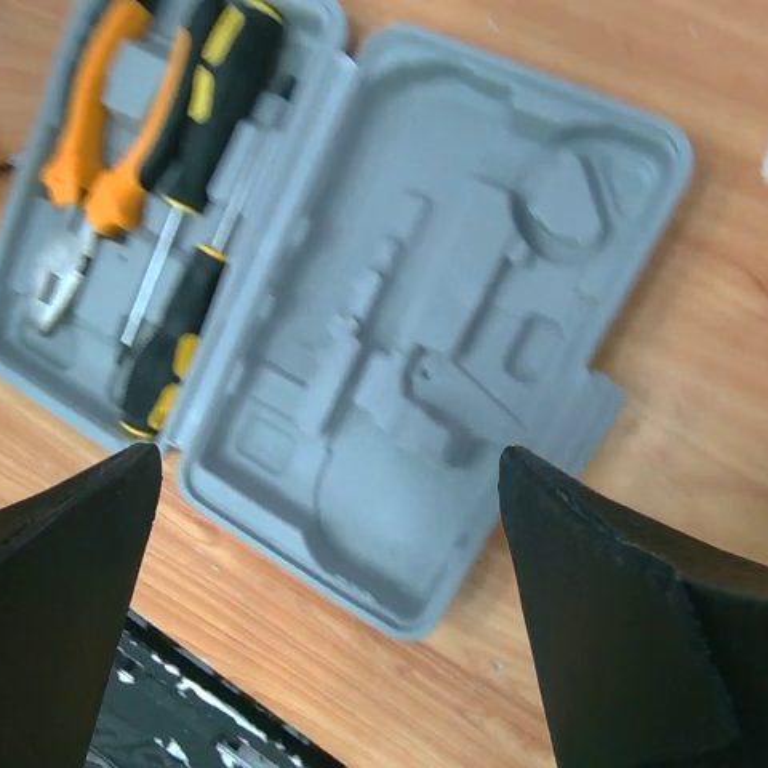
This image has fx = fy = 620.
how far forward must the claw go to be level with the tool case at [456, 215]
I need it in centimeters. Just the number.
11.3
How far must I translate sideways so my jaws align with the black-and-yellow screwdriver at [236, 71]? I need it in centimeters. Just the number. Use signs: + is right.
-3.9
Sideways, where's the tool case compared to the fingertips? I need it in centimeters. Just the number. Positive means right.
4.4
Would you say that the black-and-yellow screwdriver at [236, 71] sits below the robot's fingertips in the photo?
no
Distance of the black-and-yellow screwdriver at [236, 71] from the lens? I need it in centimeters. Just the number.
23.7
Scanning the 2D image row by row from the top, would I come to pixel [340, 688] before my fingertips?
no
